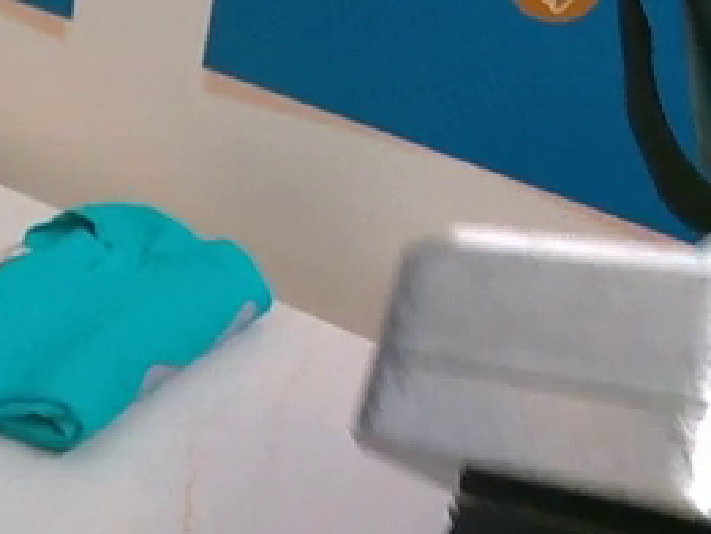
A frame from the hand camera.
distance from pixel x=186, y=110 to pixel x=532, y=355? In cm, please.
73 centimeters

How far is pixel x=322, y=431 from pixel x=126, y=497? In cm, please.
14 centimeters

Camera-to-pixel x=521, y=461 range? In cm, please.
10 centimeters

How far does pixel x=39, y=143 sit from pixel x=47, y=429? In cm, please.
38 centimeters

